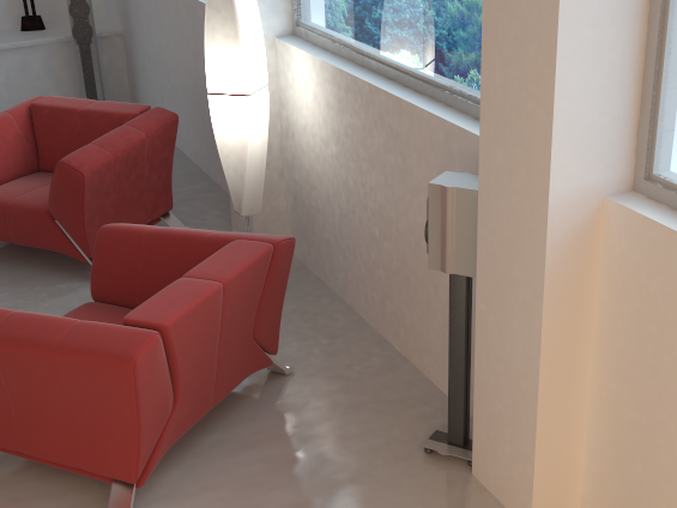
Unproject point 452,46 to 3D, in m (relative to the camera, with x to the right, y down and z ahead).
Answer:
(0.44, -0.80, 4.21)

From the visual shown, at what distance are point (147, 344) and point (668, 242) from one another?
5.51 feet

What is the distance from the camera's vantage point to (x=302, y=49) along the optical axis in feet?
17.5

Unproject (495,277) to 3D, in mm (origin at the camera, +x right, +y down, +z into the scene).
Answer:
(522, 79, 3559)

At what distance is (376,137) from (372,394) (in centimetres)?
112

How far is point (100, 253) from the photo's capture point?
4.63m

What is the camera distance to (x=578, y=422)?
356 centimetres

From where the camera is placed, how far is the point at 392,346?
16.3 feet

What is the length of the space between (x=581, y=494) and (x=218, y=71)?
8.73ft

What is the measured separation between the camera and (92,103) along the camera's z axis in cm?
640

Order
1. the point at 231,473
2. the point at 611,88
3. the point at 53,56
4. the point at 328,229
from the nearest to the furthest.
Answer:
the point at 611,88 → the point at 231,473 → the point at 328,229 → the point at 53,56

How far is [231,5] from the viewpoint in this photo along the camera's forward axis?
5006 millimetres

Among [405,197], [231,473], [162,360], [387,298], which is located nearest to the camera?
[162,360]

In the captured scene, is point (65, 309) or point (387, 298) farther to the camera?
point (65, 309)

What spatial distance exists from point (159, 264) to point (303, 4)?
177 cm

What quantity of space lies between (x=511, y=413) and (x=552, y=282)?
0.57m

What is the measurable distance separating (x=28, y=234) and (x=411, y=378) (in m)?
2.42

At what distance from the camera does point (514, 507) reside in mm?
3734

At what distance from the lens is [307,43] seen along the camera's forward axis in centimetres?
545

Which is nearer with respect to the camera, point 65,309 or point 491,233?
point 491,233

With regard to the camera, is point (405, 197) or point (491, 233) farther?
point (405, 197)

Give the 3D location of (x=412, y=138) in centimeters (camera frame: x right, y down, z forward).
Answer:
(30, -47, 438)

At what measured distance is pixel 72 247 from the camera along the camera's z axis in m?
5.75
